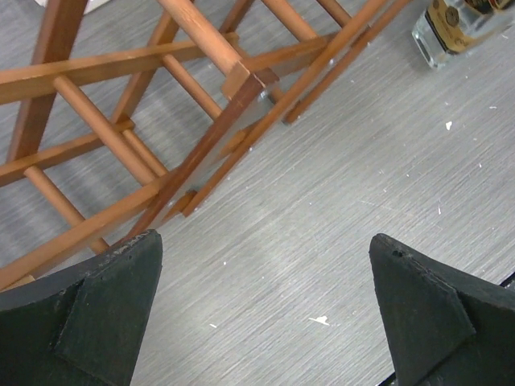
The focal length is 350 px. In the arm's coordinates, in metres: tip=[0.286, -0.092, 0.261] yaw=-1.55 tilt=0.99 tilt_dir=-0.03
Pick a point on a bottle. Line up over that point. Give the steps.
Bottle: at (456, 23)
Where the gripper would land: (251, 236)
Gap right in the picture ≈ 0.196 m
Gap up in the picture ≈ 0.204 m
Picture right, in the arm's axes = (cos(yaw), sin(yaw)) = (cos(-1.55), sin(-1.55)) = (0.021, -1.000)
Picture up, in the arm's axes = (-sin(yaw), cos(yaw)) = (1.000, 0.021)
Move = gap right * picture right + gap up * picture up = 0.196 * (0.021, -1.000) + 0.204 * (1.000, 0.021) = (0.208, -0.192) m
New position = tip + move = (0.286, -0.092) + (0.208, -0.192) = (0.494, -0.284) m
Distance to move = sqrt(0.208^2 + (-0.192)^2) = 0.283 m
Already lined up (within 0.02 m)? 0.283 >= 0.02, so no
